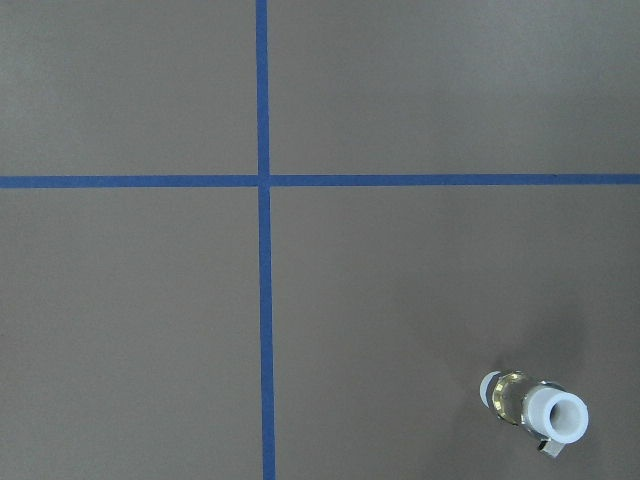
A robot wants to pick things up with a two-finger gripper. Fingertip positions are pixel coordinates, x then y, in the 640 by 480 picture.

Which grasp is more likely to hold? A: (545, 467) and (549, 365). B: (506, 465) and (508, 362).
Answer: A

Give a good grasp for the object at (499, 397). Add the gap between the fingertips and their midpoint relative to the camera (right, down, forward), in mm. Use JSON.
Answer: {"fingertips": [[530, 471], [548, 355]], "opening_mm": 81, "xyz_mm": [155, 121, 327]}

